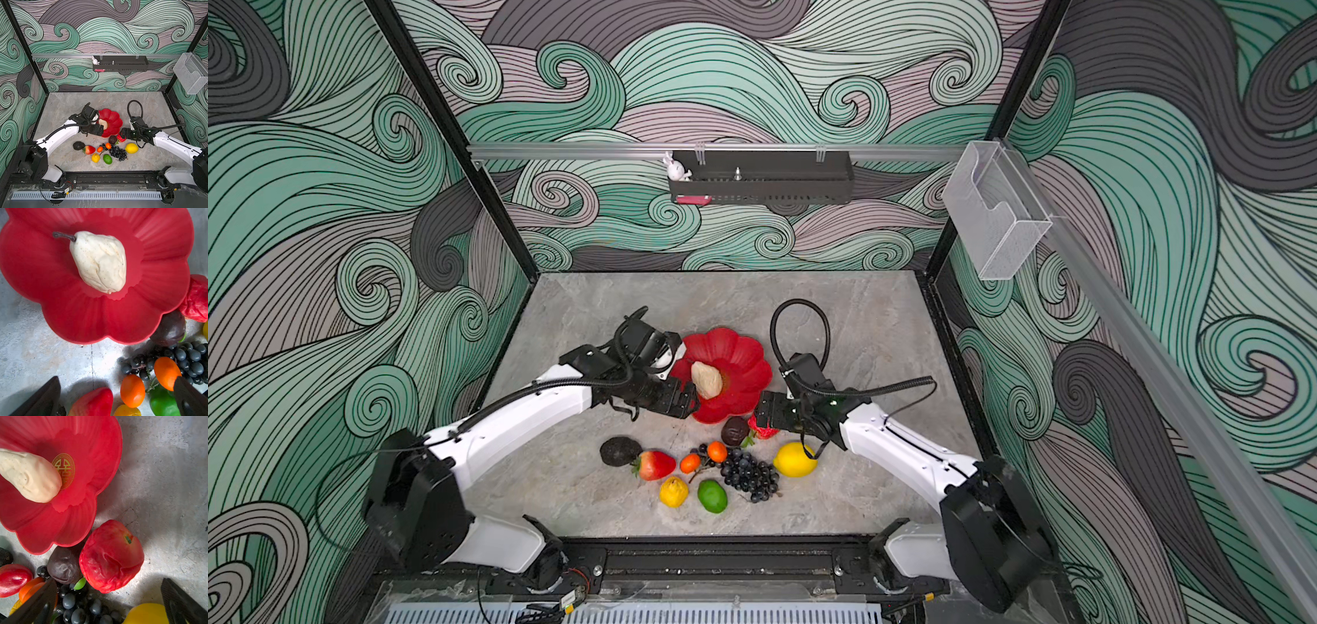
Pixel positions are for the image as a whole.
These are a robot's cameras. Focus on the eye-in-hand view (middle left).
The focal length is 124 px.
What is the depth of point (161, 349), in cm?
22.2
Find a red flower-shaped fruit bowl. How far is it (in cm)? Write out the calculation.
Pixel: (61, 304)
Edges: (1, 270), (188, 270)
Apparent size = 188 - 1 = 187 px
True size: about 24.0 cm
Depth = focal length * true size / apparent size = 124 * 24.0 / 187 = 15.9 cm
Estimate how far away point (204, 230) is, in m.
0.258
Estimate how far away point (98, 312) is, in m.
0.189
